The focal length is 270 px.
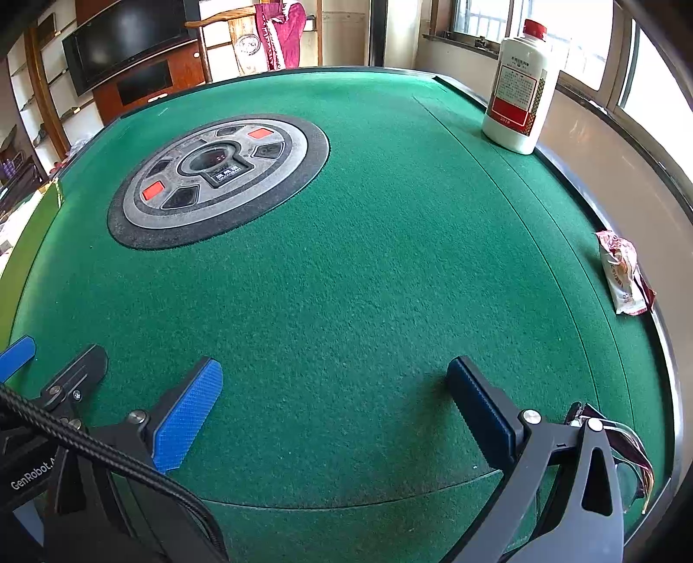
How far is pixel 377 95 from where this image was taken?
324mm

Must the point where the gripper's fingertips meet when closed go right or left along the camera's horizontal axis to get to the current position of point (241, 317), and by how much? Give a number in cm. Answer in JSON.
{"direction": "left", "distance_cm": 4.8}

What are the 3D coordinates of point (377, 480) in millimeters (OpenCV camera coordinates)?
(18, 79, 86)

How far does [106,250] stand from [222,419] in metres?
0.18

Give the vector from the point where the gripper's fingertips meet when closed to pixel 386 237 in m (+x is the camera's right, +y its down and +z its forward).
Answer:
(0.031, -0.064, 0.027)

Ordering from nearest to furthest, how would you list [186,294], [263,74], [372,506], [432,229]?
1. [372,506]
2. [186,294]
3. [432,229]
4. [263,74]

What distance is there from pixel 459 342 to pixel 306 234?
0.11 m

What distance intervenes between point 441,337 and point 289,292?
79 millimetres

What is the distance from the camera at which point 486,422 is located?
7.3 cm

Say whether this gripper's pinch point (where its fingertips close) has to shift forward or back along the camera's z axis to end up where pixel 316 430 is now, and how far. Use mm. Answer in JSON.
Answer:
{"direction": "back", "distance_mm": 30}

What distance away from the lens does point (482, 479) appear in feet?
0.26

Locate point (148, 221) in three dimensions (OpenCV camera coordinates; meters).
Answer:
(-0.151, -0.051, 0.176)

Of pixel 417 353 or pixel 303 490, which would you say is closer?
pixel 303 490

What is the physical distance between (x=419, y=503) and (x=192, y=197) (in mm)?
245

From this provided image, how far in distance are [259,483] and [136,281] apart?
0.14m

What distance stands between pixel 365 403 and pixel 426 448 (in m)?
0.03

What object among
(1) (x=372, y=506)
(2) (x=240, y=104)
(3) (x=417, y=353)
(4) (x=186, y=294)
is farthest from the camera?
(2) (x=240, y=104)

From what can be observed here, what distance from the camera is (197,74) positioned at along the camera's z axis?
1.35 meters

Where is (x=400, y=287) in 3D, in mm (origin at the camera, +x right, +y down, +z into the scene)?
(35, 2, 137)

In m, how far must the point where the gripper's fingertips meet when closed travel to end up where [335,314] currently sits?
0.02

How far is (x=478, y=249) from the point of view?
15.1 cm

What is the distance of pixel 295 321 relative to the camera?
0.419ft

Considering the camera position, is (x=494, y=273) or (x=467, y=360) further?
(x=494, y=273)

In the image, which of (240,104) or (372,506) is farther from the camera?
(240,104)

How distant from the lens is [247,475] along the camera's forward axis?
0.285 feet

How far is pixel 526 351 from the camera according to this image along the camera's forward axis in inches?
4.43

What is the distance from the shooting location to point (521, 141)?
0.22m
